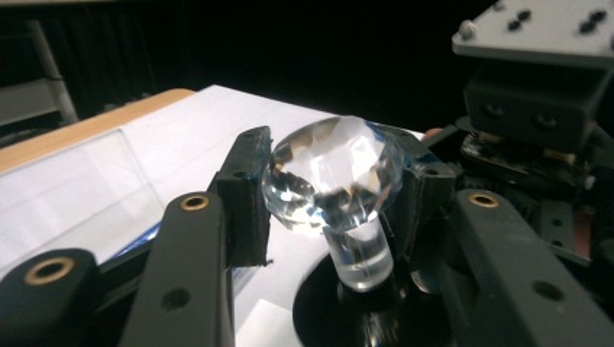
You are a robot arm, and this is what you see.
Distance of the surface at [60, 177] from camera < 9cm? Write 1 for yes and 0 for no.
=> 0
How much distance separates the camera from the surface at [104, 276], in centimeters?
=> ~6.5cm
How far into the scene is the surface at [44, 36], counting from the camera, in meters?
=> ~1.414m
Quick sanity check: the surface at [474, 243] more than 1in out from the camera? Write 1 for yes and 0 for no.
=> 1
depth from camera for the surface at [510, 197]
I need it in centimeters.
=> ~13.5cm
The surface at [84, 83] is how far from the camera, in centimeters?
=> ~184.7cm
